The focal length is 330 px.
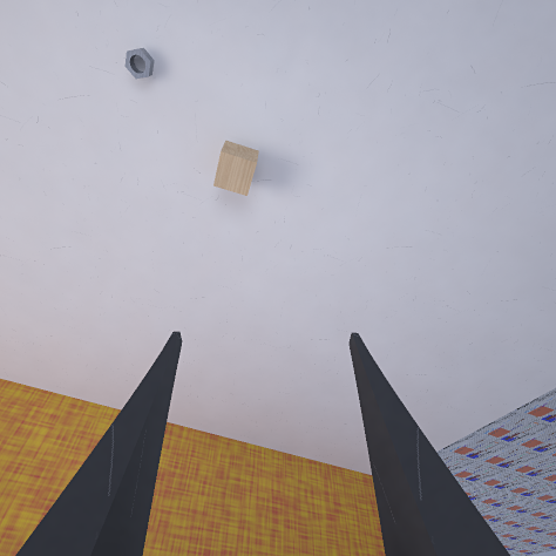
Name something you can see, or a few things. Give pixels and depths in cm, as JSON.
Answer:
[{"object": "block", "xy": [236, 168], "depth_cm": 29.4}, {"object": "nut", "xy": [131, 63], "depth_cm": 26.8}]

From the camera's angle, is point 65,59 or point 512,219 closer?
point 65,59

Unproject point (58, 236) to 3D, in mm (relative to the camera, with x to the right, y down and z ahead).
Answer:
(-259, -49, 377)

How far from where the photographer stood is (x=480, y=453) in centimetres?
219.3

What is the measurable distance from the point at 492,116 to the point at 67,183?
0.410 metres

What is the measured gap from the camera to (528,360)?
19.91 inches

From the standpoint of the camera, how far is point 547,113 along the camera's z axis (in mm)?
298

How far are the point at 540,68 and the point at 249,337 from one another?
412mm

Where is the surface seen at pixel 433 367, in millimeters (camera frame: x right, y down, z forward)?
(237, 138, 520)

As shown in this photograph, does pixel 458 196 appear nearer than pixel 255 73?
No

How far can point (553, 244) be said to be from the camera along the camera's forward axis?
381mm

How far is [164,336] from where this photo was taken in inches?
19.03

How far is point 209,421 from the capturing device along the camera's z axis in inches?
25.07

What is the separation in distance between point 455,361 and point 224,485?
460 millimetres

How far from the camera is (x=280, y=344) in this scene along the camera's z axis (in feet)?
1.611

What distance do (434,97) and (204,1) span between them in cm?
20.0

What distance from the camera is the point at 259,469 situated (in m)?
0.660
